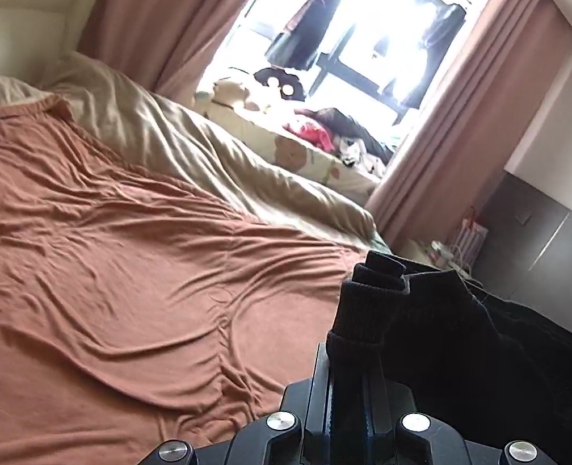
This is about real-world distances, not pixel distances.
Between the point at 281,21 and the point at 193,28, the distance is 0.69 m.
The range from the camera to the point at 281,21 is 1.80 m.
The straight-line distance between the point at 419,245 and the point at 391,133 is 0.85 m.
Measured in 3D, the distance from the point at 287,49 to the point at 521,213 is 1.68 m.
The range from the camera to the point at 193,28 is 1.33 m.
